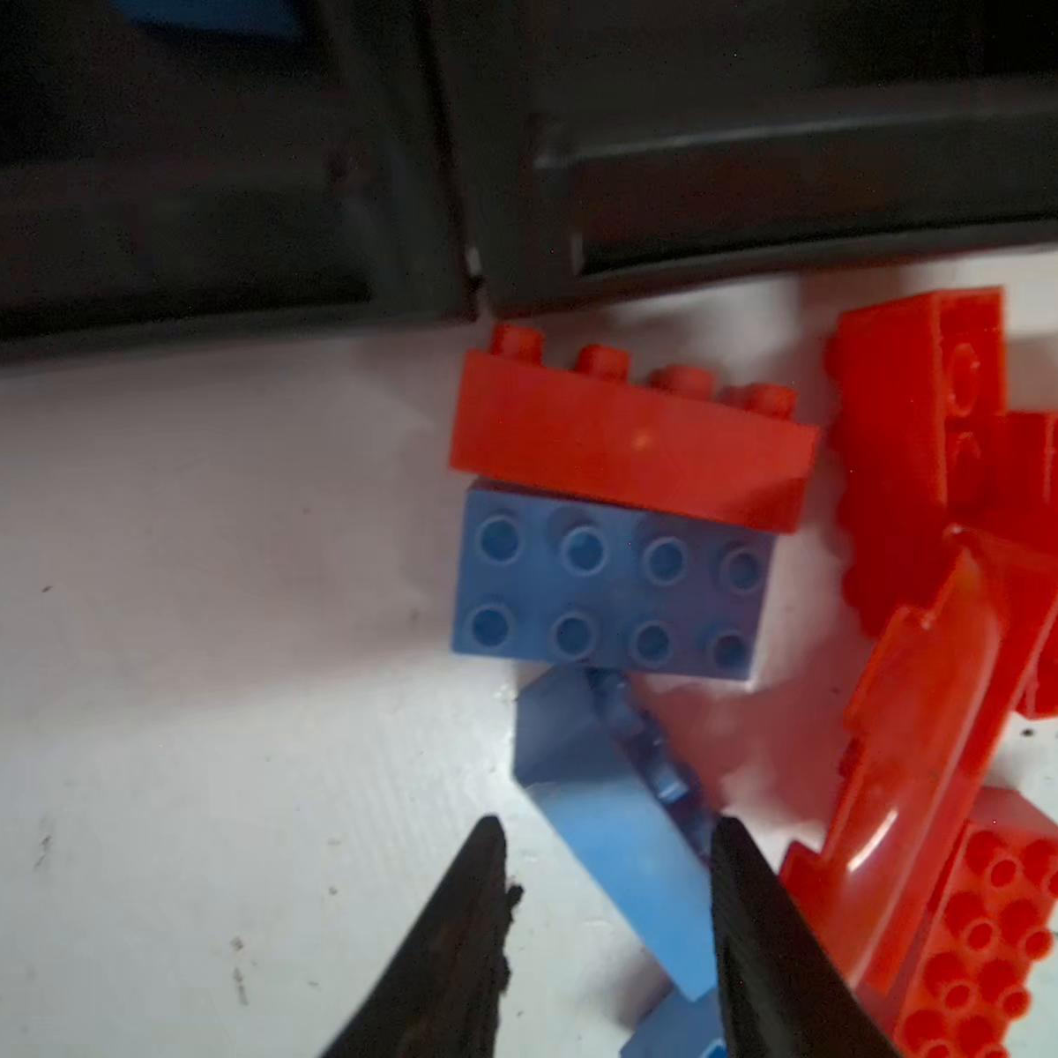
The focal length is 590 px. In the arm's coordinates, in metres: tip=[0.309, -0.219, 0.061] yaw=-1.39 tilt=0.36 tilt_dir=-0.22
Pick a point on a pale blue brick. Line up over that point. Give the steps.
Pale blue brick: at (619, 861)
Spot straight below the gripper: (592, 795)
Offset right in the picture: about 0.005 m
Offset up in the picture: about -0.013 m
Picture right, in the arm's axes = (cos(yaw), sin(yaw)) = (cos(-1.39), sin(-1.39)) = (0.180, -0.984)
Picture up, in the arm's axes = (-sin(yaw), cos(yaw)) = (0.984, 0.180)
Move = offset right * picture right + offset up * picture up = 0.005 * (0.180, -0.984) + (-0.013) * (0.984, 0.180) = (-0.012, -0.007) m
New position = tip + move = (0.309, -0.219) + (-0.012, -0.007) = (0.297, -0.226) m
Length of the move = sqrt((-0.012)^2 + (-0.007)^2) = 0.014 m
Already lined up (within 0.02 m)? 0.014 < 0.02, so yes
